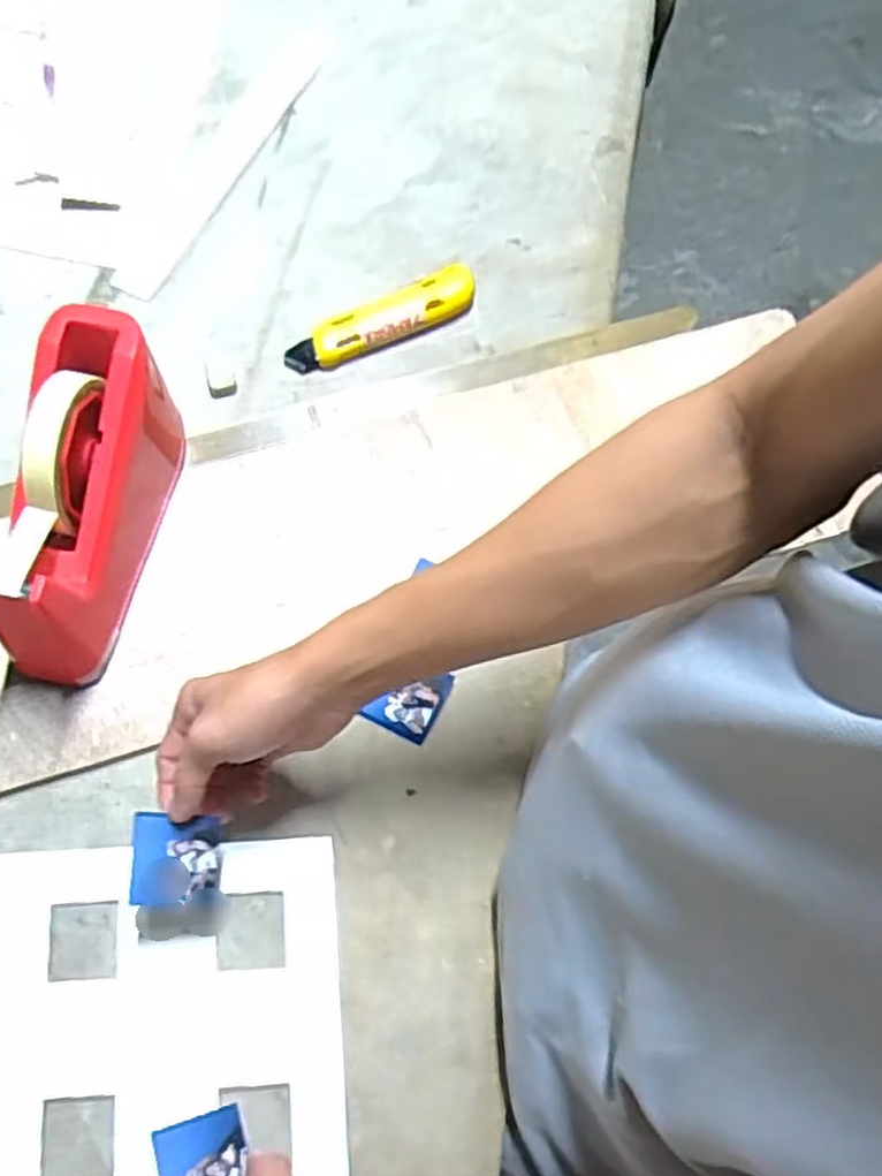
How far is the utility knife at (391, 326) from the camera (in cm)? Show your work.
Edges: (284, 366), (474, 281)
True span parallel to the image plane ~ 15.2 cm
Span in pixels = sqrt((474 - 284)**2 + (366 - 281)**2) = 208 px
Focal length ~ 860 px
Depth = focal length * true span / span in pixels = 860 * 15.2 / 208 = 62.8 cm
